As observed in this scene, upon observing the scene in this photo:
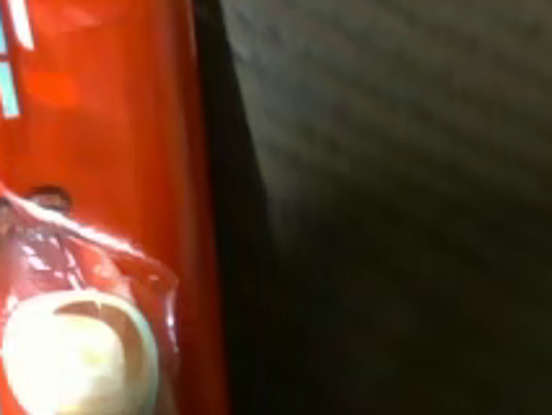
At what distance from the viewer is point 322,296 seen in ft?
0.30

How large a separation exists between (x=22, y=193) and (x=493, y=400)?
0.06 meters

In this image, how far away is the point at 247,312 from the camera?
3.66 inches

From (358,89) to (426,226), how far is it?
16 millimetres

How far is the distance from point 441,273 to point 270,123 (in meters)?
0.02

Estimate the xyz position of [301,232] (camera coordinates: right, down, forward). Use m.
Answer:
(0.002, 0.003, 0.091)

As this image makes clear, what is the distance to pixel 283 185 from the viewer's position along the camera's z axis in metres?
0.09

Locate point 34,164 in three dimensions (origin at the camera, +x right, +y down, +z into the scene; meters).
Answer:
(-0.024, -0.004, 0.080)

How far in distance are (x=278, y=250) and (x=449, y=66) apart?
0.03m

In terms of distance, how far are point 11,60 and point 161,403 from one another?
0.121 ft

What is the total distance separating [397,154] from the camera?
0.09 meters

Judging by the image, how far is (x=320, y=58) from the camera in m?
0.09

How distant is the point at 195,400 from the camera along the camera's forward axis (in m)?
0.08

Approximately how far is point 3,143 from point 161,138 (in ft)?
0.05

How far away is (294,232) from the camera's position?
9.1cm

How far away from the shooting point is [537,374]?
0.303ft

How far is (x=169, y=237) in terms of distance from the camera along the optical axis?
0.08m

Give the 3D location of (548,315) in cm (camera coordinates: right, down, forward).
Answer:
(2.8, 1.1, 9.1)
